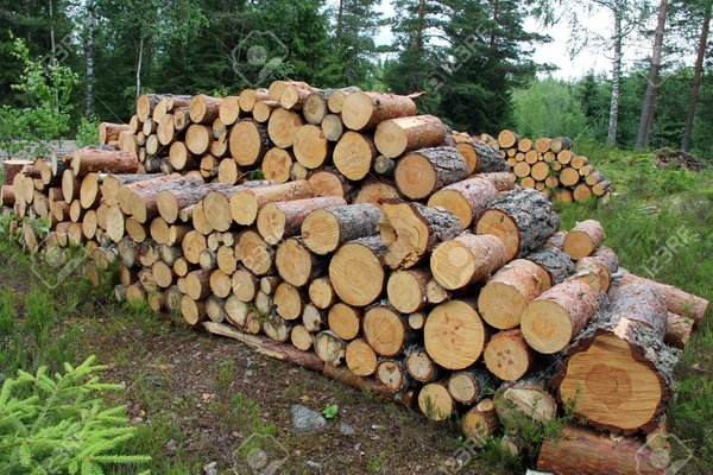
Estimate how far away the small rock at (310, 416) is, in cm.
336.5
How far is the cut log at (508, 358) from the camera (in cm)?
303.3
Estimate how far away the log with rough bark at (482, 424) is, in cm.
310.0
